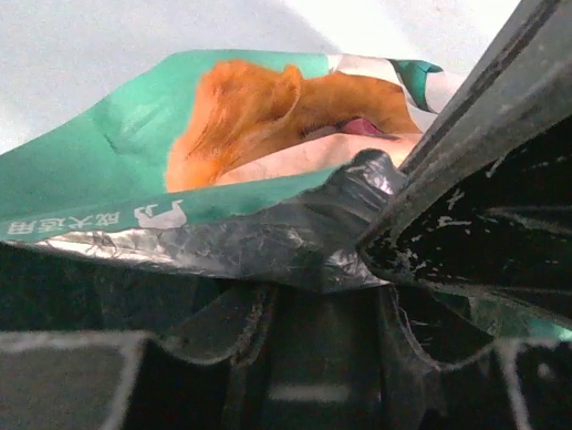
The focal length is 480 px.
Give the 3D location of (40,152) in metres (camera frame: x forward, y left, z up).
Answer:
(0.109, 0.053, 0.014)

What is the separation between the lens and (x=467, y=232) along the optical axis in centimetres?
7.0

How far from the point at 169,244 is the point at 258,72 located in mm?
90

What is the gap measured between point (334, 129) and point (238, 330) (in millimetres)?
105

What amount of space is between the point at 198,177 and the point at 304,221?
0.05 meters

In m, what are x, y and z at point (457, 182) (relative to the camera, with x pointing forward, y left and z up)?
(0.062, -0.023, 0.004)

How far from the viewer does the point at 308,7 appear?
447 millimetres

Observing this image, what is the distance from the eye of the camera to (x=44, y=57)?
0.41 m

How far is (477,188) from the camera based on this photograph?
6.2cm

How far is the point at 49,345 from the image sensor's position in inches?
1.46

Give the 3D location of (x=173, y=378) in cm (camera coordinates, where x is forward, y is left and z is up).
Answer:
(3.5, 0.8, -1.1)

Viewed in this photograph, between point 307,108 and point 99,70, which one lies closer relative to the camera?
point 307,108

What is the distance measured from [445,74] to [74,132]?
168 millimetres

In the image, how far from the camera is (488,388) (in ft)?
0.10

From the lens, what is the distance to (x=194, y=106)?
14.0 cm

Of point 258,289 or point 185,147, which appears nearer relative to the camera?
point 258,289

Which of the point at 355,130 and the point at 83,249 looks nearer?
the point at 83,249

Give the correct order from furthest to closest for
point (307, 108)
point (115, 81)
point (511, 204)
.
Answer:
1. point (115, 81)
2. point (307, 108)
3. point (511, 204)

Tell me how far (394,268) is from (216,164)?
7.0 cm

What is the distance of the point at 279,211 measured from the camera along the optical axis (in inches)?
3.49

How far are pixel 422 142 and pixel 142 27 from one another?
1.349 feet

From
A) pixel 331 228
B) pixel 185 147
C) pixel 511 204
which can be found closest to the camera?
pixel 511 204

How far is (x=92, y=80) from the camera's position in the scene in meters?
0.41
